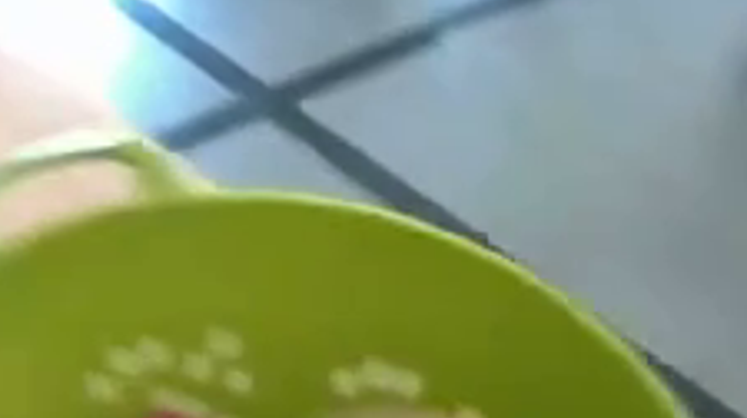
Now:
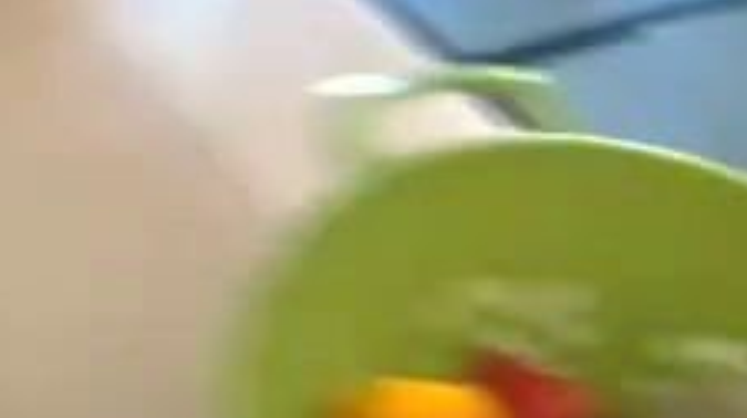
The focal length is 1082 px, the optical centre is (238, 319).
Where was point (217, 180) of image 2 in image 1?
out of view
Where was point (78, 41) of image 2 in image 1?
out of view
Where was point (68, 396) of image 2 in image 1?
out of view
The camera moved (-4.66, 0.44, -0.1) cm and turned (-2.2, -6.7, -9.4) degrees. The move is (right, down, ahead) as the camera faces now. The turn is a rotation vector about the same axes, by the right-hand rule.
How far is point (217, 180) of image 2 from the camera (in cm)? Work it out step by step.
In image 1: out of view, so can't triangulate
Depth by eye ≈ 30.3 cm
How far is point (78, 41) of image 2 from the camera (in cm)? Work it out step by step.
In image 1: out of view, so can't triangulate
Depth by eye ≈ 33.8 cm
